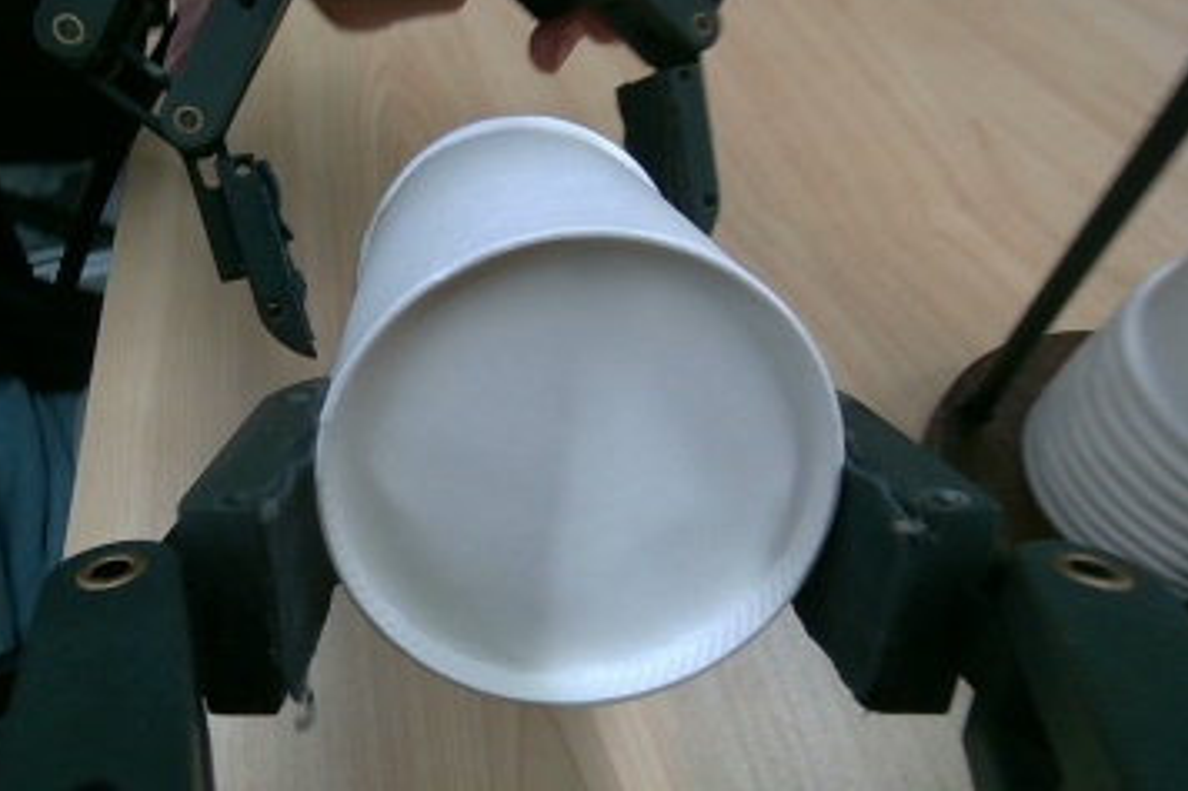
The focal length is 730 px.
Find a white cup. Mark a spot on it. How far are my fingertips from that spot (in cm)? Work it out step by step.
Where the fingertips would meet: at (549, 432), depth ≈ 11.2 cm
White cup: at (578, 435), depth ≈ 7.5 cm
Ahead = object depth - fingertip depth = 7.5 - 11.2 = -3.7 cm
Right of the fingertips ≈ 0.0 cm
Down from the fingertips ≈ -0.2 cm
Total distance = sqrt(ahead^2 + right^2 + down^2) = sqrt((-3.7)^2 + 0.0^2 + (-0.2)^2) = 3.7 cm
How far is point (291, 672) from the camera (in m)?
0.074
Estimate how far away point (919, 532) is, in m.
0.069
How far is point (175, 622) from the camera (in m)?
0.061
